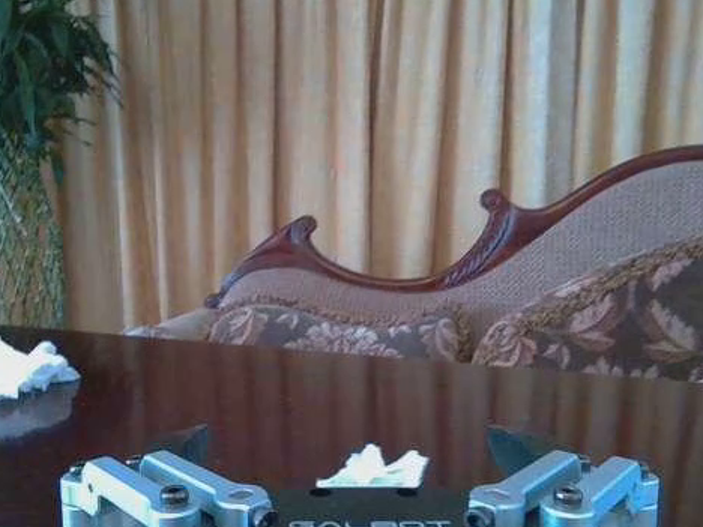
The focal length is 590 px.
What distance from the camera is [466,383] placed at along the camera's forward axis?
47.7 cm

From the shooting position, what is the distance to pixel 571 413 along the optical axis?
41.7 centimetres

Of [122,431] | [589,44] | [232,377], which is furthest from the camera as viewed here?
[589,44]

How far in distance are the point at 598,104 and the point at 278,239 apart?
47.38 inches

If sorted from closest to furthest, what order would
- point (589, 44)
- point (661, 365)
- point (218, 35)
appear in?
point (661, 365) → point (589, 44) → point (218, 35)

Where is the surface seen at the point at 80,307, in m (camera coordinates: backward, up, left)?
(-2.706, -0.206, 1.282)

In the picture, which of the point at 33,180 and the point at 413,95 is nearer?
the point at 33,180

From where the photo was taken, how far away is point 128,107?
254.4 cm

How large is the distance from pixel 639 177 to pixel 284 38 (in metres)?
1.43

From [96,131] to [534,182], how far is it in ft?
6.04

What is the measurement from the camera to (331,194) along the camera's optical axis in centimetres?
237.6

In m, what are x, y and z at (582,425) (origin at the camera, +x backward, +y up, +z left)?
(-0.395, -0.109, -0.155)

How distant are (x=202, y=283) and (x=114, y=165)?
0.65 meters

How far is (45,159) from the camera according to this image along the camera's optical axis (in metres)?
2.13

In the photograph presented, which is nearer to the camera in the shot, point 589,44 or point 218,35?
point 589,44

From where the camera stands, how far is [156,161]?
252.4 cm

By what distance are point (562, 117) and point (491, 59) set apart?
32.0 centimetres

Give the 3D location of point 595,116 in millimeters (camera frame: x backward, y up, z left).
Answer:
(-2104, 506, -842)

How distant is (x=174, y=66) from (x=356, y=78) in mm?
796

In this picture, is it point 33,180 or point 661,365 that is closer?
point 661,365

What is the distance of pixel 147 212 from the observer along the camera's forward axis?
2.60 meters

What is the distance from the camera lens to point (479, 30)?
2.15m

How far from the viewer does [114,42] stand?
2.50m
